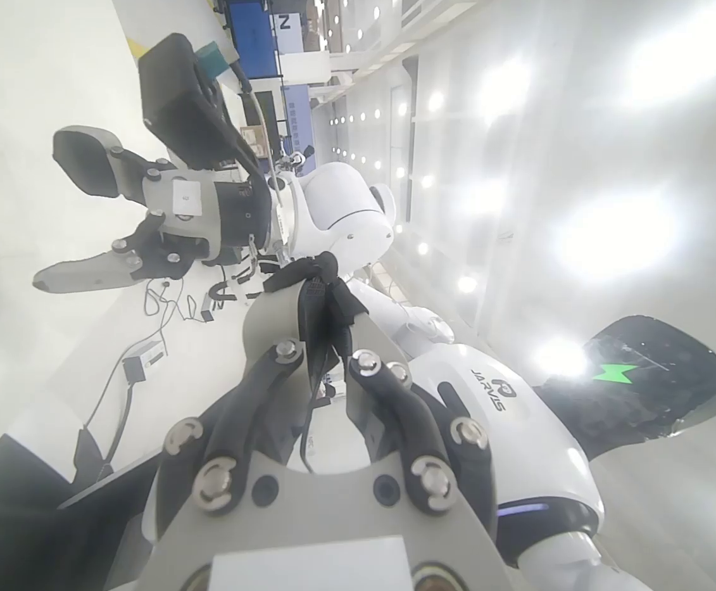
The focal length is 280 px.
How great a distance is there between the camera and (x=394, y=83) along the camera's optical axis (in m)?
6.123

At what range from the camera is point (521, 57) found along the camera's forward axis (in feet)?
13.510

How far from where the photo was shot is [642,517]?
3776 millimetres

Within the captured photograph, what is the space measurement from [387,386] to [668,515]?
216.32 inches

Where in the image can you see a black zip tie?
(325, 265)

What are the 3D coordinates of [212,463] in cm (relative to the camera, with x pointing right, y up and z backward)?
(-3.2, -3.6, -5.9)

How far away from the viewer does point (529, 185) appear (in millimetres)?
4336

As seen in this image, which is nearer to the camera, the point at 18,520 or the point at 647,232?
the point at 18,520

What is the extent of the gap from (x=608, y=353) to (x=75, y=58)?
969 mm

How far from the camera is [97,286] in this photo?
0.170m

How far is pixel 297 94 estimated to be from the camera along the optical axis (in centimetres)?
559.2

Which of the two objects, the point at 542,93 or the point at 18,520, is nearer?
the point at 18,520

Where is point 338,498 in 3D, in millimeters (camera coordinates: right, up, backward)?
(-4, -42, -59)

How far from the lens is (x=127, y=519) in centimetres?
55.0

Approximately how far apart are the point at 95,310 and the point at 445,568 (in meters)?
0.478

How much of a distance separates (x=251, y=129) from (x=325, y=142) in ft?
17.310

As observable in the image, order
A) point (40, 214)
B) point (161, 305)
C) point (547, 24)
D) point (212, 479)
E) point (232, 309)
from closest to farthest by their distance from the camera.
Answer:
1. point (212, 479)
2. point (40, 214)
3. point (161, 305)
4. point (232, 309)
5. point (547, 24)

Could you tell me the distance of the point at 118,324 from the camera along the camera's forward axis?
128.5 cm
